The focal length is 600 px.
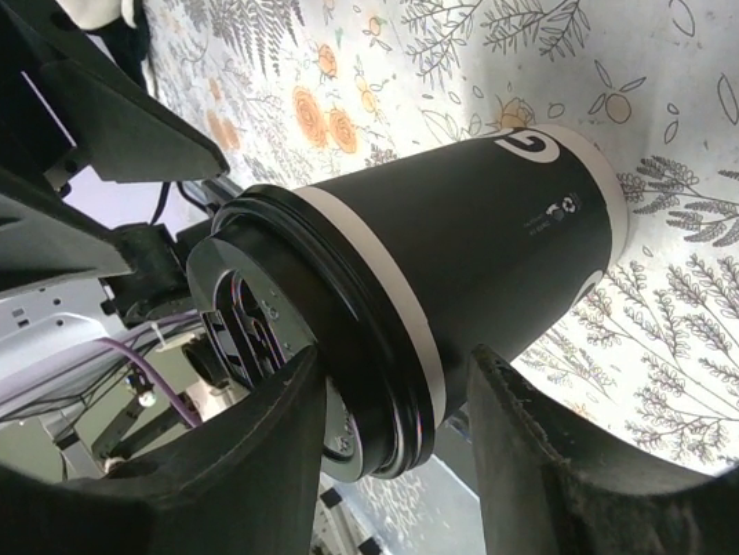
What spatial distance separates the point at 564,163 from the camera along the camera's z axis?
0.18m

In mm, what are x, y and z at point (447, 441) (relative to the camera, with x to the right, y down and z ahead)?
(55, 114, 413)

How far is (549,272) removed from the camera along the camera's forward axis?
165mm

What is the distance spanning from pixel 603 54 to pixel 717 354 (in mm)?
103

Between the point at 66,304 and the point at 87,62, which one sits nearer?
the point at 87,62

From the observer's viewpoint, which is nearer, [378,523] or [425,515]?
[425,515]

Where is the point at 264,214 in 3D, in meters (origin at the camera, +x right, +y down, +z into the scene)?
(-0.025, -0.015, 0.147)

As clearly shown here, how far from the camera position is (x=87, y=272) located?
0.20 metres

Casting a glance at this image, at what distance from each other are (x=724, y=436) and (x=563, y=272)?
96 mm

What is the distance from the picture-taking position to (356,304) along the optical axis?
0.13 meters

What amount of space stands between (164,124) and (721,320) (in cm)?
20.0

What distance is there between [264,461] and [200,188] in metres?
0.64

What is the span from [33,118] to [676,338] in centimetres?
25.9

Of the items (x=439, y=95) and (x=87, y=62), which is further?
(x=439, y=95)

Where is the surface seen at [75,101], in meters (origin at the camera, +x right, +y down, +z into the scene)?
(-0.109, -0.066, 0.227)

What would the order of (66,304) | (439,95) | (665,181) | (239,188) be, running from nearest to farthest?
(665,181), (439,95), (66,304), (239,188)

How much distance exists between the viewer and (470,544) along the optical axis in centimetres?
48.0

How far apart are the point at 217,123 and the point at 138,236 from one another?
125 millimetres

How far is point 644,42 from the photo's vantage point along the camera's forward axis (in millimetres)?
162

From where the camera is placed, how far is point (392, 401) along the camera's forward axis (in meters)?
0.13

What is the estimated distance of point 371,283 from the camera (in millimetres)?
133

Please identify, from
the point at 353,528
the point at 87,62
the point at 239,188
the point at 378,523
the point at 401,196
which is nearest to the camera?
the point at 401,196

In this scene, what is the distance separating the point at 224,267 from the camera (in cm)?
15.6
